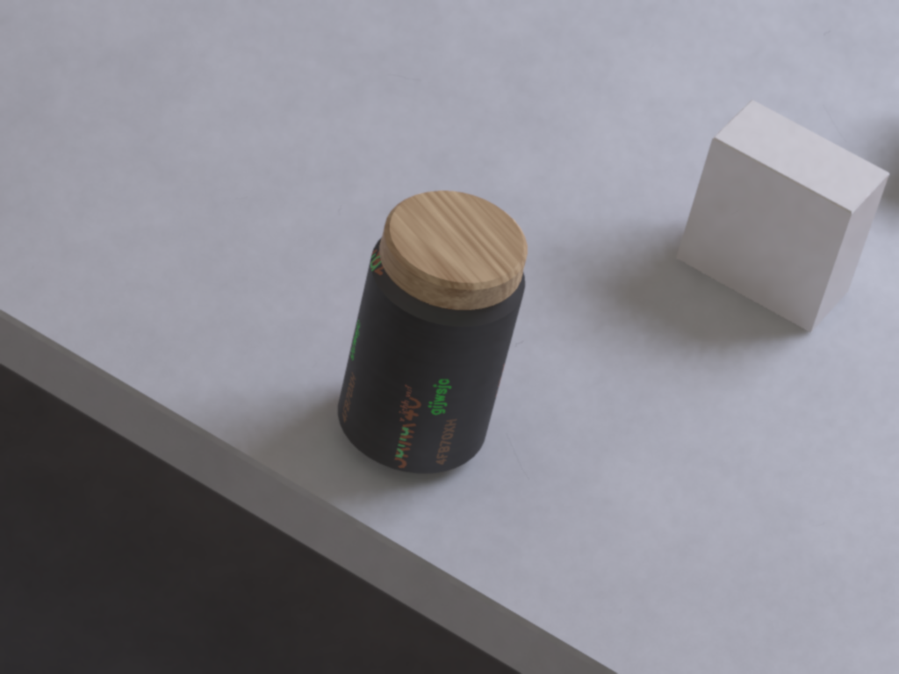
Q: What depth would a depth sensor at the camera report for the point at (701, 200)? Tell me briefly.
A: 1.61 m or so.
Q: The jar at pixel (433, 332) — depth? Answer in a sentence.
A: I'd estimate 1.45 m.
Q: How far off is the box at pixel (781, 215) from whoever took this picture? Tell me briefly.
A: 1.59 m or so.
Q: The point at (606, 82) — depth? Answer in a sentence.
A: That's 1.73 m.
Q: Of the point at (484, 303) and the point at (598, 203), which sits deeper in the scene? Tell me briefly.
A: the point at (598, 203)
